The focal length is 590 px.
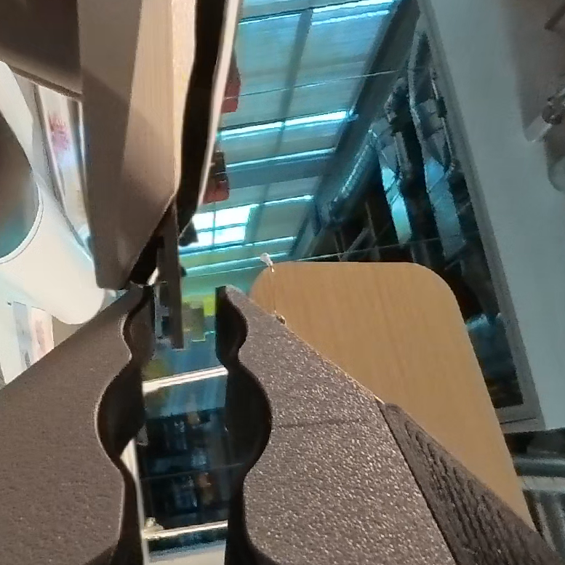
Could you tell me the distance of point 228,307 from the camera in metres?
0.124

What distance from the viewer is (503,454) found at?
0.594 m

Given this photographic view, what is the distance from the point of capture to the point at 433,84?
4307mm

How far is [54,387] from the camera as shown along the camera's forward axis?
0.093m

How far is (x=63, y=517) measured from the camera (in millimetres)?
69

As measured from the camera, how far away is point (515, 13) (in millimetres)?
3650

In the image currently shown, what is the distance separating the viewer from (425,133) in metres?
4.405

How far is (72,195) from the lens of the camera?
467 mm

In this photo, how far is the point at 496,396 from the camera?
431.9 centimetres
